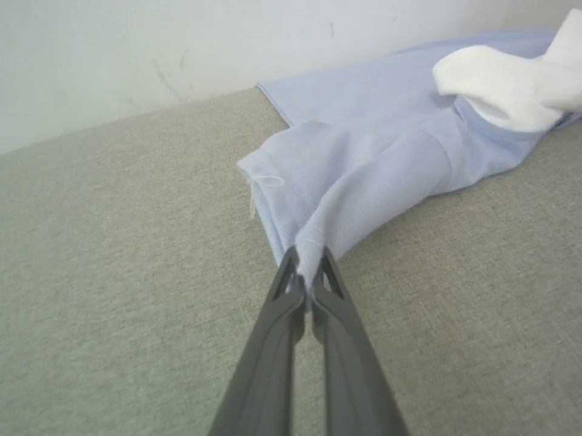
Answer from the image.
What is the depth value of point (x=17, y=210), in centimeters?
That's 26.4cm.

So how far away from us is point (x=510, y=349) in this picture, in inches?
It's about 5.3in away.

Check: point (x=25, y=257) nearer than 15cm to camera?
nope

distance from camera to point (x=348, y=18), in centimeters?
44.4cm.

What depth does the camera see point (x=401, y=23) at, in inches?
Close to 18.3in.

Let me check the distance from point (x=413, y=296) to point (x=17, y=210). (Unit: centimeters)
~31.8cm

